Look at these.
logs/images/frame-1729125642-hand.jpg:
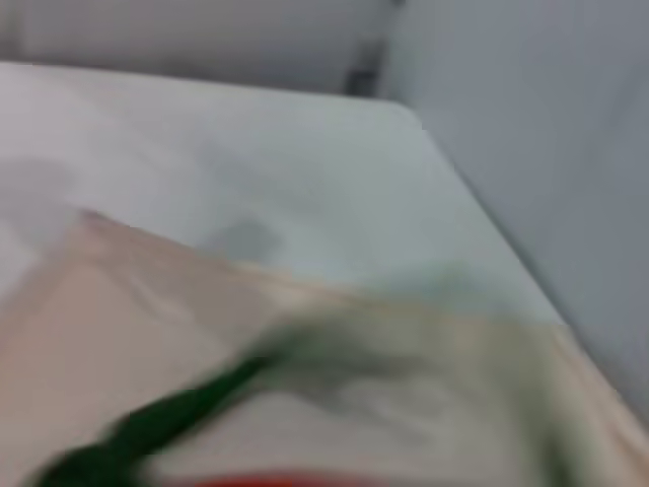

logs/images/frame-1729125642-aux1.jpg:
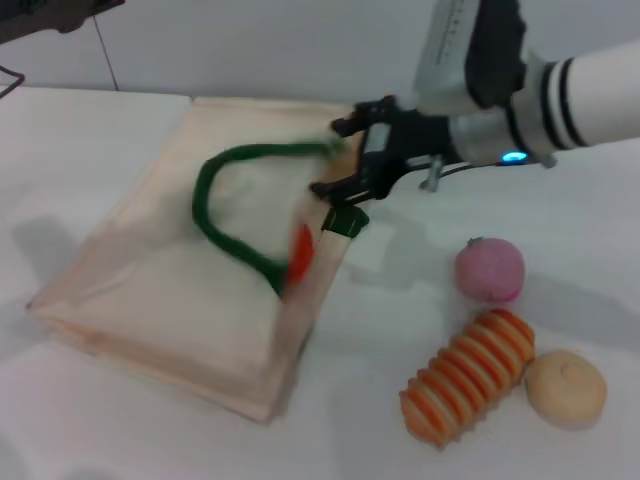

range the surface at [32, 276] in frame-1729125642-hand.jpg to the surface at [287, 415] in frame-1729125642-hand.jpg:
18.5 cm.
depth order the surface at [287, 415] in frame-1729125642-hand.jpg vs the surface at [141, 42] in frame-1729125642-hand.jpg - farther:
The surface at [141, 42] in frame-1729125642-hand.jpg.
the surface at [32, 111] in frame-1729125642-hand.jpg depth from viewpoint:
54.0 cm.
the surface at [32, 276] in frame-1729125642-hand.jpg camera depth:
39.0 cm.
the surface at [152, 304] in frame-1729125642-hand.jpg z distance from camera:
39.3 cm.
